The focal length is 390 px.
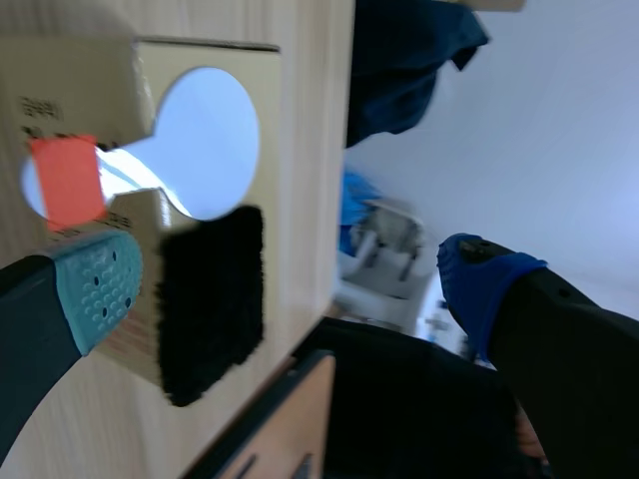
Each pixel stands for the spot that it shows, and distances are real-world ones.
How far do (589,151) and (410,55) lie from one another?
1094mm

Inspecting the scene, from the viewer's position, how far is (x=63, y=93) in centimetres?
16.5

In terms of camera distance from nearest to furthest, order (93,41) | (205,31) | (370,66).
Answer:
(93,41), (205,31), (370,66)

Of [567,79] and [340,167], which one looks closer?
[340,167]

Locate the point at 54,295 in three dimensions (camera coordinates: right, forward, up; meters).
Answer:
(-0.057, 0.081, -0.012)

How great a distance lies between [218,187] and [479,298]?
0.142 meters

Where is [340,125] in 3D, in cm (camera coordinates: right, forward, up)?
(2.1, 55.2, 15.8)

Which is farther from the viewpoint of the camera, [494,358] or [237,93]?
[237,93]

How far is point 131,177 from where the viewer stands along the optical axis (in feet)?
0.498

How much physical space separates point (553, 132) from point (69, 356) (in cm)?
151.7

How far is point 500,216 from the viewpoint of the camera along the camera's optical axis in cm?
189.5

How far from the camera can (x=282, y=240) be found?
0.484 metres

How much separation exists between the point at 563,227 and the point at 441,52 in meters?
1.545

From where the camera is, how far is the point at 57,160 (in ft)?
0.409

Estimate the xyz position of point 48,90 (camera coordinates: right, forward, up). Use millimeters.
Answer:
(-122, 170, 65)

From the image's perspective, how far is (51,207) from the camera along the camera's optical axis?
0.417 feet

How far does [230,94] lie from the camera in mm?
188

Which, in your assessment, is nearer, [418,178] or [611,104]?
[611,104]

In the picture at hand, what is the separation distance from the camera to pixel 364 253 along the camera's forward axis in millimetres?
2525

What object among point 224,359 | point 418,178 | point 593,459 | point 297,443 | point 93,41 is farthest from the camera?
point 418,178

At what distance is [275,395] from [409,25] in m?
0.571

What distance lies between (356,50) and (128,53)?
0.481 meters

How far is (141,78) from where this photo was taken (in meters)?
0.147
